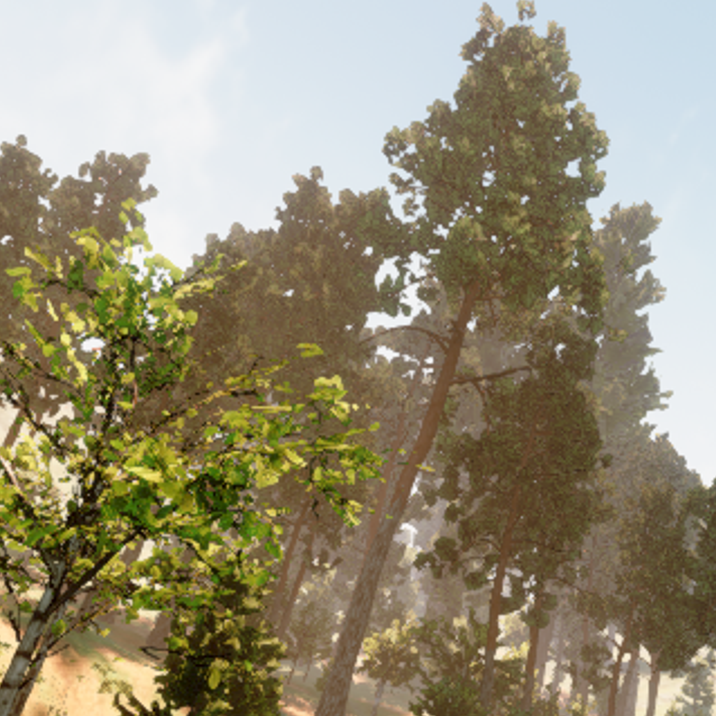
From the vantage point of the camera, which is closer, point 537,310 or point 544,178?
point 544,178

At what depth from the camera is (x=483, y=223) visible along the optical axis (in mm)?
47269

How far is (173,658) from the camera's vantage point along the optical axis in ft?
84.2

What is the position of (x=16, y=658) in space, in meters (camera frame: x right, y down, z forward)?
(-6.24, 5.57, 13.75)

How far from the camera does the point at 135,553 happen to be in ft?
163

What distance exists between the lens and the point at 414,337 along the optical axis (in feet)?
232

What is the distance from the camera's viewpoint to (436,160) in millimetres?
47682

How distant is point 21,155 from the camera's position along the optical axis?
46.9 metres

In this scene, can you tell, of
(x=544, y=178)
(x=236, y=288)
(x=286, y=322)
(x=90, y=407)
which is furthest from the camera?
(x=286, y=322)

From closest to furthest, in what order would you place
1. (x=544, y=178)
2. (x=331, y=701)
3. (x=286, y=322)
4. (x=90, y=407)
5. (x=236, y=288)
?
(x=90, y=407) → (x=331, y=701) → (x=236, y=288) → (x=544, y=178) → (x=286, y=322)

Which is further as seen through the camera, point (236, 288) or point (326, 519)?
point (326, 519)

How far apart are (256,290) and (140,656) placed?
2508 centimetres

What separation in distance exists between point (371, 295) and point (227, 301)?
14756 millimetres

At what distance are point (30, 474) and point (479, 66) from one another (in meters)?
53.7

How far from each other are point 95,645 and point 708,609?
41962 millimetres

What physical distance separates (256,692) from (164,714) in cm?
1342

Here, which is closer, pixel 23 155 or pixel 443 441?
pixel 23 155

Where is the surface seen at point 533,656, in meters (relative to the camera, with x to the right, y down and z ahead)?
(12.19, 20.49, 48.29)

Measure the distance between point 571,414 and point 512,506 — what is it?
7762mm

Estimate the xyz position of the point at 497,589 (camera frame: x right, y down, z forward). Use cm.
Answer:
(864, 1409, 4309)

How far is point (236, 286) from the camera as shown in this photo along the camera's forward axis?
47.5m

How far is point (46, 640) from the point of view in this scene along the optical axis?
25803 mm

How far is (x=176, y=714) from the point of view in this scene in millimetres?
35974
